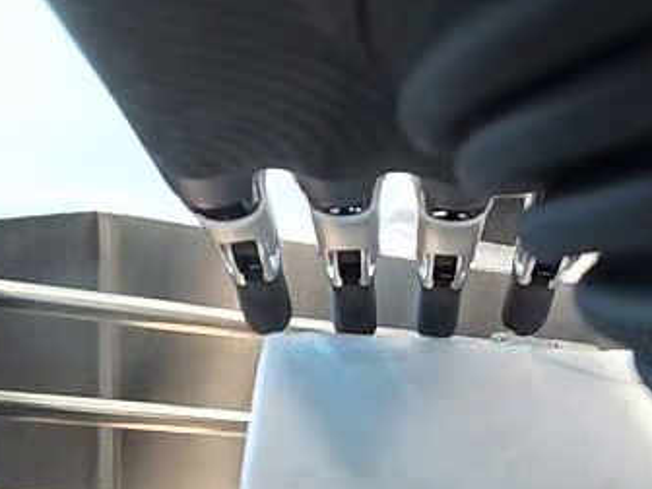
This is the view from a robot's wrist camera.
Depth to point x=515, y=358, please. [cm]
That's 13.1cm.
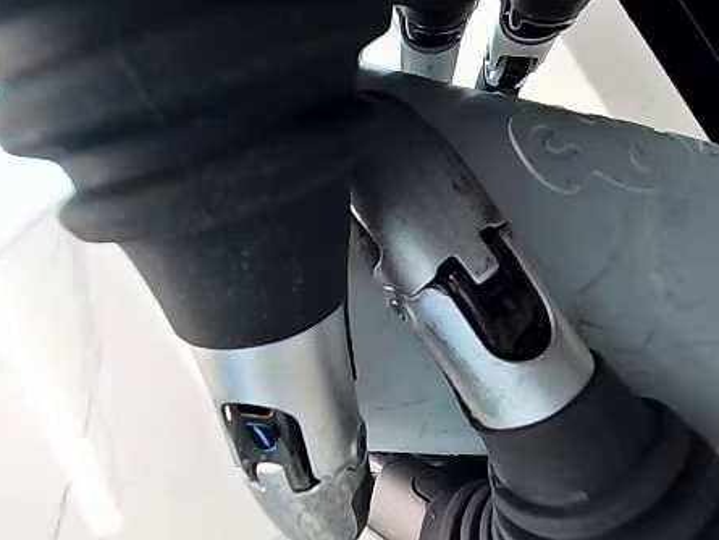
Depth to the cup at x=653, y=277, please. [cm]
That's 10.8cm.
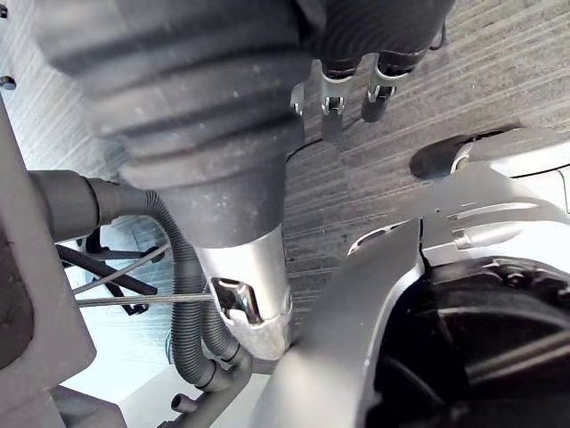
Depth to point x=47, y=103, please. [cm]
That's 118.3cm.
